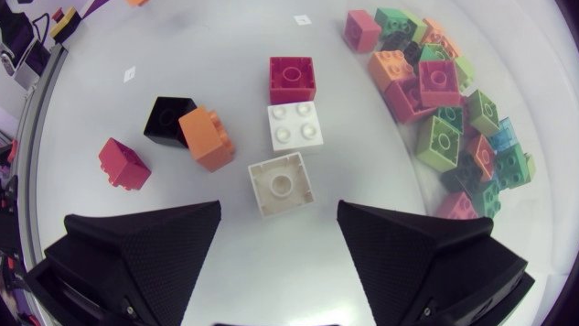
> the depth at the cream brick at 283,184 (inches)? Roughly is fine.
About 5 in
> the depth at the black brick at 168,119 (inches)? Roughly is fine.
About 5 in
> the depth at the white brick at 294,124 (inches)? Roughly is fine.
About 5 in
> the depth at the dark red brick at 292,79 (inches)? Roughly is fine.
About 6 in
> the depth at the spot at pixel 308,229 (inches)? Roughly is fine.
About 5 in
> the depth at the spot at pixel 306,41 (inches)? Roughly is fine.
About 7 in
